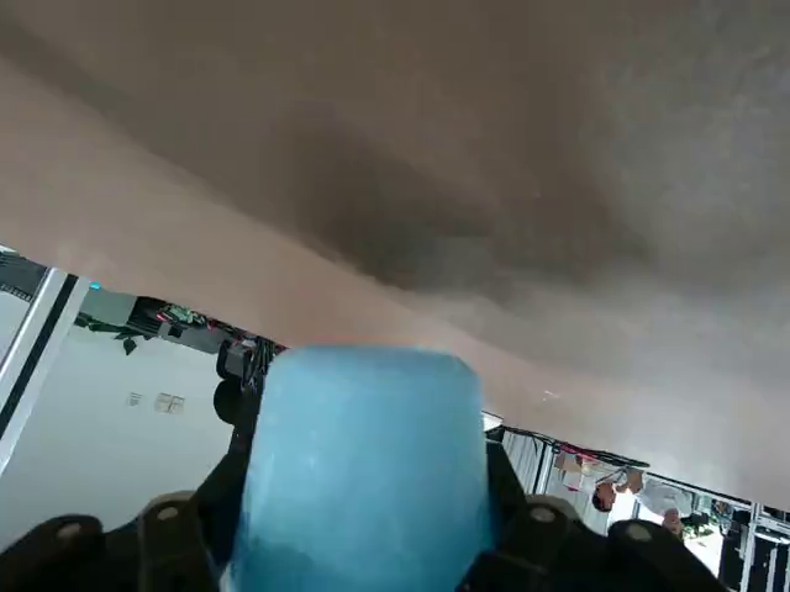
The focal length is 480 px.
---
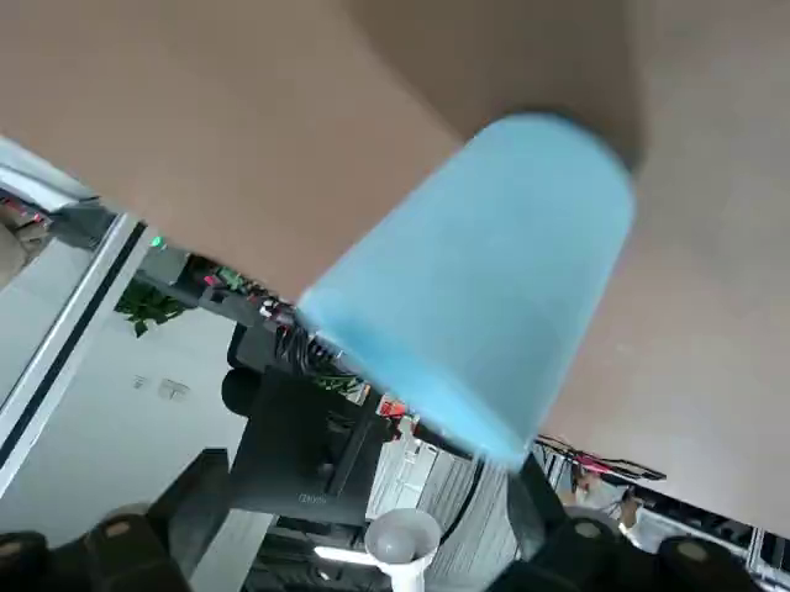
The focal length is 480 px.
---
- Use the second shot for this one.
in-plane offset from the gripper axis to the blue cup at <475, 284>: Right: 2.7 cm / up: 6.0 cm.
